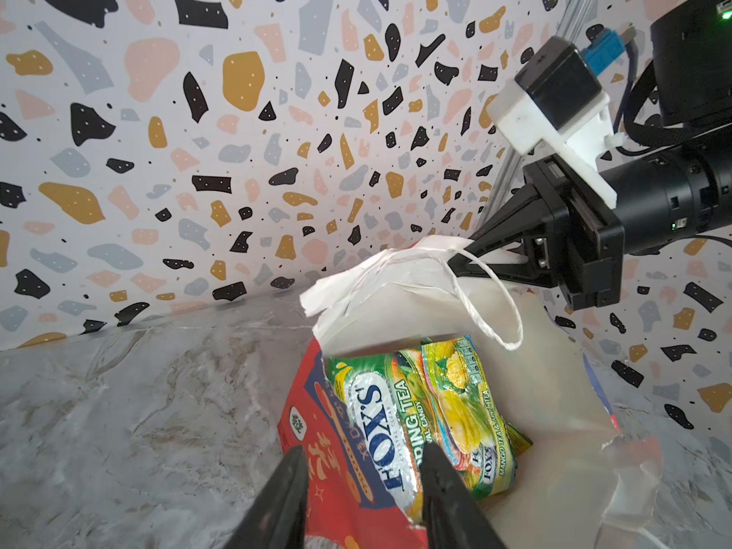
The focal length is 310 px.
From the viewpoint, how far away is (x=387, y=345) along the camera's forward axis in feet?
0.973

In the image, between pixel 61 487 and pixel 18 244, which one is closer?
pixel 61 487

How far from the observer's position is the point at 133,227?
434 millimetres

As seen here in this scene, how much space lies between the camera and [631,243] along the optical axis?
0.656 ft

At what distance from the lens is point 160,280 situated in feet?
1.615

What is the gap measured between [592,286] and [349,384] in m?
0.184

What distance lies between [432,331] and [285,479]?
0.246 meters

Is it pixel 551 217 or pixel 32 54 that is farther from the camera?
pixel 32 54

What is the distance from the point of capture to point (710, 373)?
55.1 centimetres

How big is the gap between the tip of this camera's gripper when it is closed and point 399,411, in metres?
0.163

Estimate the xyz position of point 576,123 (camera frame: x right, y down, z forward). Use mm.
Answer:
(113, -76, 169)

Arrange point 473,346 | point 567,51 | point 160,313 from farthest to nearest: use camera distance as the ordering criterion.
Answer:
point 160,313 > point 473,346 > point 567,51

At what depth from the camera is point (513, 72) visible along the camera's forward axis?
2.118 feet

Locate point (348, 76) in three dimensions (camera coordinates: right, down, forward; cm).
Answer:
(-2.7, -28.2, 48.3)

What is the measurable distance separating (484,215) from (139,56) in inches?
30.09

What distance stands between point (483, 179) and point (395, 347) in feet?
2.033

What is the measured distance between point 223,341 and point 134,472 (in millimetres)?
190

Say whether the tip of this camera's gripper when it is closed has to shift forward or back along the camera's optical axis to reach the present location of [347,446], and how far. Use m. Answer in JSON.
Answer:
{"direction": "forward", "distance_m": 0.136}

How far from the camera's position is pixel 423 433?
0.242 metres

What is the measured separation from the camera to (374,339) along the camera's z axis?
0.286m

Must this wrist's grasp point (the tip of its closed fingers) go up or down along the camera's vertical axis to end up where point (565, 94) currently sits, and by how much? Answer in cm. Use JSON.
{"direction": "up", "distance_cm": 14.1}

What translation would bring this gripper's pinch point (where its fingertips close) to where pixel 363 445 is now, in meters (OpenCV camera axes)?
(-0.001, 0.065, 0.134)

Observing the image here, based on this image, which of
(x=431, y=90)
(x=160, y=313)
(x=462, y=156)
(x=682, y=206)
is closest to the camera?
(x=682, y=206)

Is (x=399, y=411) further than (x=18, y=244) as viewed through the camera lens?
No

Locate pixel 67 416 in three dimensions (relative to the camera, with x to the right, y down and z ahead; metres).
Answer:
(-0.361, 0.160, 0.363)

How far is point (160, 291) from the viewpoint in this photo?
19.75 inches

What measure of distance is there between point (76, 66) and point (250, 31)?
0.187 m
